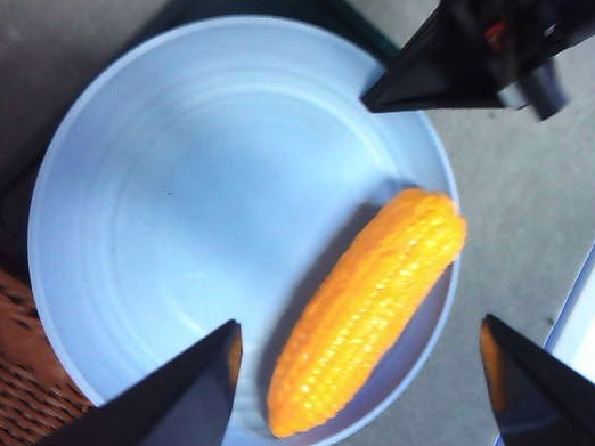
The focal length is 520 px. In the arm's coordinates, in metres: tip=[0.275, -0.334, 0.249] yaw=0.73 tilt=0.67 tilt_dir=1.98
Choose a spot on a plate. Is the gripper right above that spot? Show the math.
Plate: pixel (221, 163)
Spot straight below the gripper: (294, 342)
Gap right in the picture ≈ -0.042 m
Gap up in the picture ≈ 0.098 m
Picture right, in the arm's axes = (cos(yaw), sin(yaw)) = (cos(0.73), sin(0.73)) = (0.745, 0.667)
Picture up, in the arm's axes = (-sin(yaw), cos(yaw)) = (-0.667, 0.745)
Move = gap right · picture right + gap up · picture up = -0.042 · (0.745, 0.667) + 0.098 · (-0.667, 0.745) = (-0.097, 0.045) m
New position = tip + move = (0.275, -0.334) + (-0.097, 0.045) = (0.178, -0.289) m
Distance to move = √((-0.097)² + 0.045²) = 0.107 m
Lined up (within 0.02 m)? 0.107 ≥ 0.02, so no
